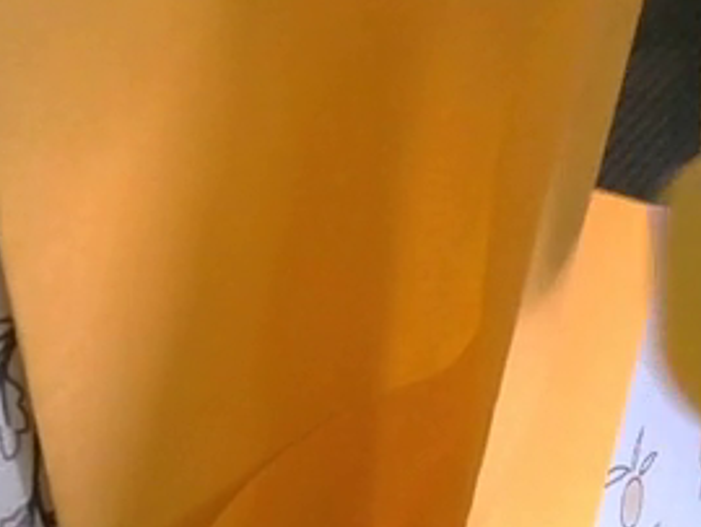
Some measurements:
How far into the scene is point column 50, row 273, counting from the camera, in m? ~0.070 m
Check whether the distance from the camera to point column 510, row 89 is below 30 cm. yep
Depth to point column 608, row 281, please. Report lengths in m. ~0.139 m
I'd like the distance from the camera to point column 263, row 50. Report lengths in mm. ~85 mm
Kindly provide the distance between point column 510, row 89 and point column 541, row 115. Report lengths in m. ~0.005 m
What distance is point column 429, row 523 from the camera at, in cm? ~9.3 cm
